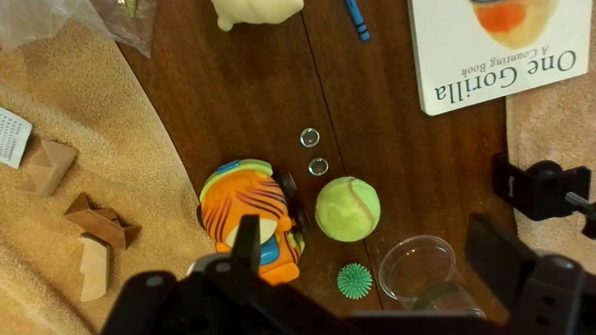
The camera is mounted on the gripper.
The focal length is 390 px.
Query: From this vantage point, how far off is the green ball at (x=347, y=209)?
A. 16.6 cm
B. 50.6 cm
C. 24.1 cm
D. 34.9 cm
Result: D
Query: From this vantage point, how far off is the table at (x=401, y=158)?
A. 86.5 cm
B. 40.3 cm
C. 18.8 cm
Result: B
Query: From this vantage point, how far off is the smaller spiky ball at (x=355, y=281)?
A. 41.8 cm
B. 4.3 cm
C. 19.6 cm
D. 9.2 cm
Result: A
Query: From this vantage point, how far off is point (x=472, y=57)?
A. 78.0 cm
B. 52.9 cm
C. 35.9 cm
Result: C
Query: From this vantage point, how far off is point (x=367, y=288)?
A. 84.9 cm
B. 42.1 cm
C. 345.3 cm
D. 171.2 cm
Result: B
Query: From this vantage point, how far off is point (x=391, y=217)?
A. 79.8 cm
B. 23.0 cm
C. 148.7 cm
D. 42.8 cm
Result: D
